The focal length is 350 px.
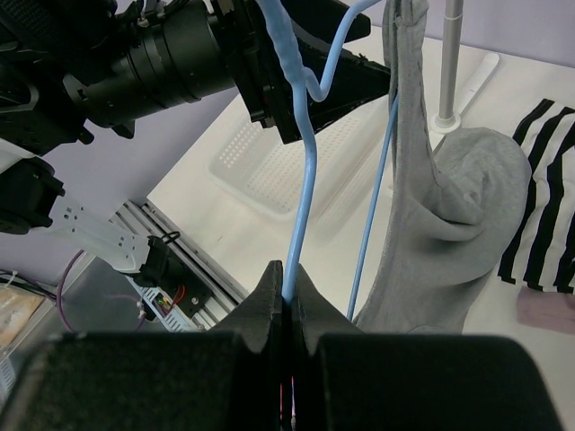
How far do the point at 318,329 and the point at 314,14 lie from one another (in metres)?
0.25

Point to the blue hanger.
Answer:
[308,180]

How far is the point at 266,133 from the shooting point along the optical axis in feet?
2.64

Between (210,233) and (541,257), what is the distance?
2.007ft

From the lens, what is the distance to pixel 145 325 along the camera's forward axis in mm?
737

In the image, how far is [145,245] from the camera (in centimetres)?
62.8

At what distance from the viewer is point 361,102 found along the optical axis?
236mm

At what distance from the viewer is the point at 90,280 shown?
0.86m

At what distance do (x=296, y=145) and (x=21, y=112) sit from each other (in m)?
0.61

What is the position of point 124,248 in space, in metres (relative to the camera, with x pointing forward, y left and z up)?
(0.578, 0.275, -0.048)

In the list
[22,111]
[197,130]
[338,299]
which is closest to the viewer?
[22,111]

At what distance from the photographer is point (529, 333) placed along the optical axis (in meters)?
0.50

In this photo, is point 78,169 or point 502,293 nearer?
point 502,293

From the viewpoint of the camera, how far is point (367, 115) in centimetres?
75.0

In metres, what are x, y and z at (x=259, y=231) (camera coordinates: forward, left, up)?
(0.740, 0.067, -0.025)

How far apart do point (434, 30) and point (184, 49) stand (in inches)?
30.31

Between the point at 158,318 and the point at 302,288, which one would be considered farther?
the point at 158,318

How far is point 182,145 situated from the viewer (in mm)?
973
